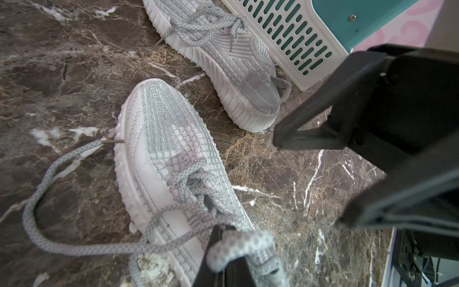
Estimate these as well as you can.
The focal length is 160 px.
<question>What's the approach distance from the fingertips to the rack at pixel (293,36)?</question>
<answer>About 0.252 m along the axis.</answer>
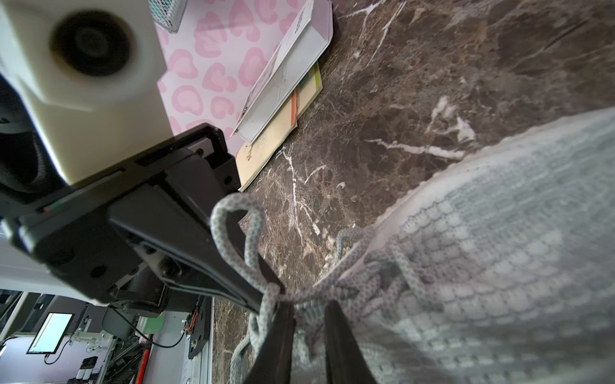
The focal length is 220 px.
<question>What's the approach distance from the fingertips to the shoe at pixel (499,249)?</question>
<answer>About 0.013 m along the axis.</answer>
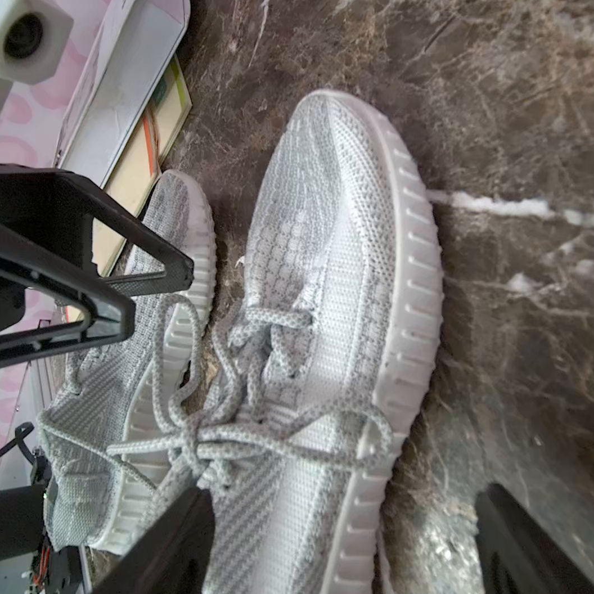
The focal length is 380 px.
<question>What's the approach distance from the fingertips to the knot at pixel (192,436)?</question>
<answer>About 0.034 m along the axis.</answer>
